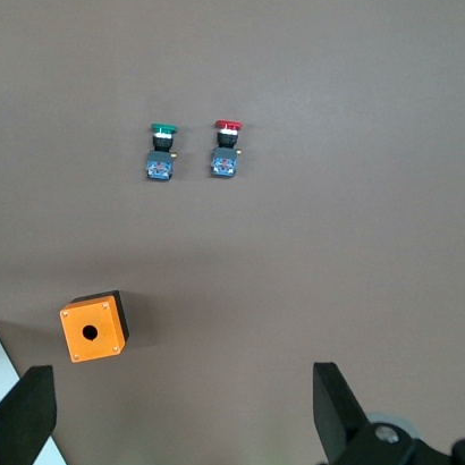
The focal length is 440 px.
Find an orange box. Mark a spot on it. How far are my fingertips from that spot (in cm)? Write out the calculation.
Where the fingertips would meet: at (184, 371), depth: about 16.4 cm
Orange box: at (93, 320), depth: about 61.4 cm
Forward = object depth - fingertip depth = 61.4 - 16.4 = 45.0 cm
Right of the fingertips: about -15.7 cm
Down from the fingertips: about 9.3 cm
Total distance = sqrt(forward^2 + right^2 + down^2) = sqrt(45.0^2 + (-15.7)^2 + 9.3^2) = 48.6 cm
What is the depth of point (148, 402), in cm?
69.3
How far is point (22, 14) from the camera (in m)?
0.64
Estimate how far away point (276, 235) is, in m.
0.66
